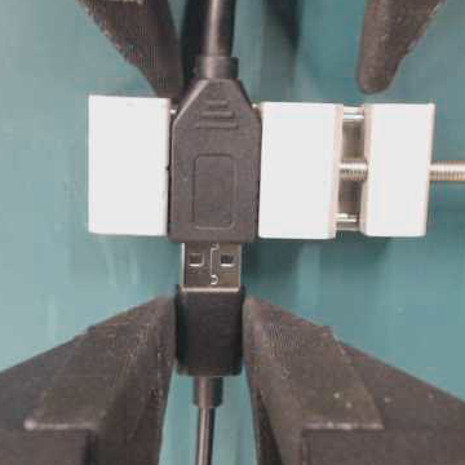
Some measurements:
How long is the white clamp block at pixel (129, 129) from one end to the other, in cm? Somewhere around 2.8 cm.
